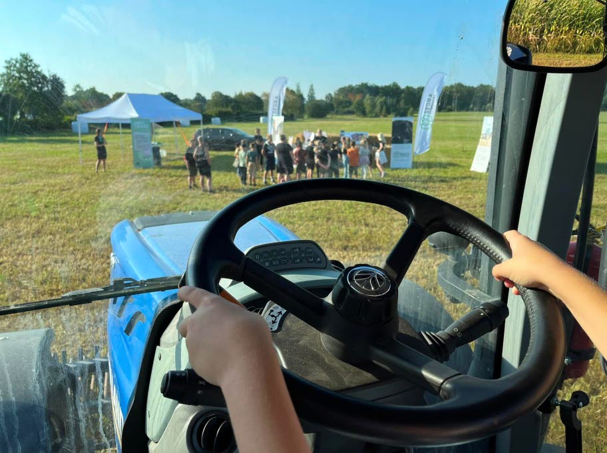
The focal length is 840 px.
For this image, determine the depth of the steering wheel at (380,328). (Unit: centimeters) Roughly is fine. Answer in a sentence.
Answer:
The range from the camera to the steering wheel at (380,328) is 93 cm.
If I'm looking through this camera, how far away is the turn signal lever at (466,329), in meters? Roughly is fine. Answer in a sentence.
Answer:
The turn signal lever at (466,329) is at a depth of 1.01 m.
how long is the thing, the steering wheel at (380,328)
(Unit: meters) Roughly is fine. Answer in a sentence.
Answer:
Along its longest axis, the steering wheel at (380,328) measures 0.41 m.
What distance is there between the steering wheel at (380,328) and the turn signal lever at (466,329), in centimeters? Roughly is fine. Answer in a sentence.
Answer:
Between the steering wheel at (380,328) and the turn signal lever at (466,329), the distance is 14 cm.
